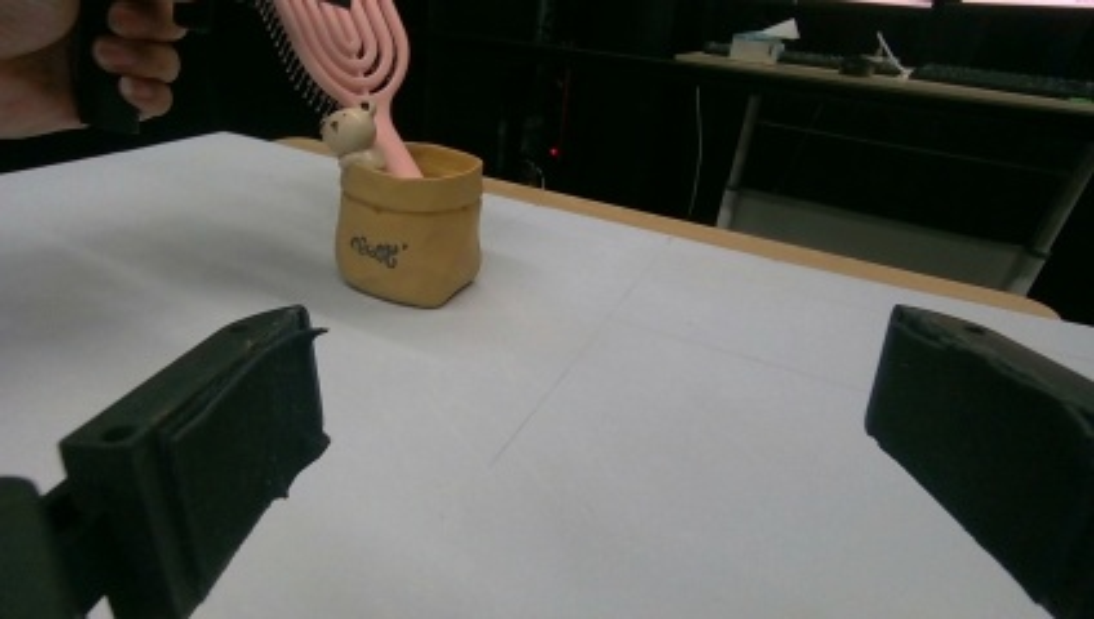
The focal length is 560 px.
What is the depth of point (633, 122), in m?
1.690
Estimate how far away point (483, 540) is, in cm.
18.8
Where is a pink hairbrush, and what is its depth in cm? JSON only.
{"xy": [347, 60], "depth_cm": 30.6}
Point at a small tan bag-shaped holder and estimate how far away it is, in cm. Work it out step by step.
Pixel: (408, 251)
Edge pixels: (339, 225), (478, 225)
Apparent size = 478 - 339 = 139 px
Real size ≈ 7.7 cm
Distance = focal length * real size / apparent size = 560 * 7.7 / 139 = 31.0 cm
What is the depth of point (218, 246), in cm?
37.1
